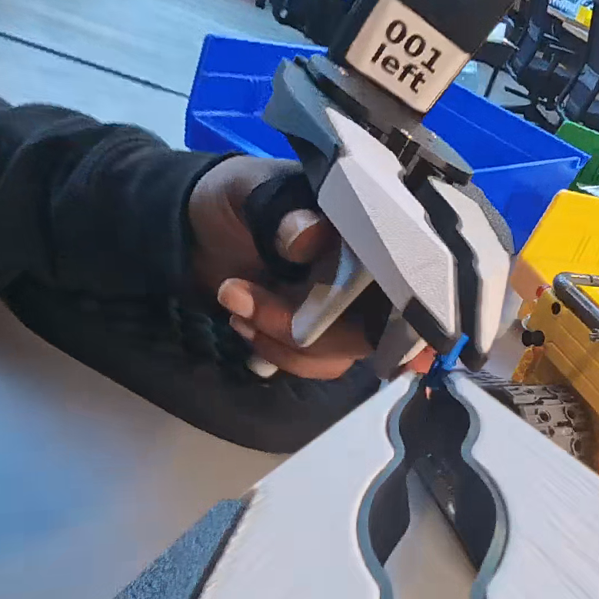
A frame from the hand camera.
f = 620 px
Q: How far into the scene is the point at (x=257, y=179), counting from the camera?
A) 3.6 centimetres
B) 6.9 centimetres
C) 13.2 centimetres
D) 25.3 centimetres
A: D)
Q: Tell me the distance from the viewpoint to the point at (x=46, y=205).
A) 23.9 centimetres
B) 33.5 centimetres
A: B)
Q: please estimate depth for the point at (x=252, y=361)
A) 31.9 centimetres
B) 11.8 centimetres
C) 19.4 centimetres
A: A)
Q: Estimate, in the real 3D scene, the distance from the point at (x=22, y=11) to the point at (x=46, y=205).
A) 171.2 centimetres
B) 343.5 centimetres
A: B)
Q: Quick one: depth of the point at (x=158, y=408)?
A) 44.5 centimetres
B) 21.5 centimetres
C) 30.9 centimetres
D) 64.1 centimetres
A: C)
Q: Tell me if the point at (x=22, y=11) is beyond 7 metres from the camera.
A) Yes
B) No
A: B)
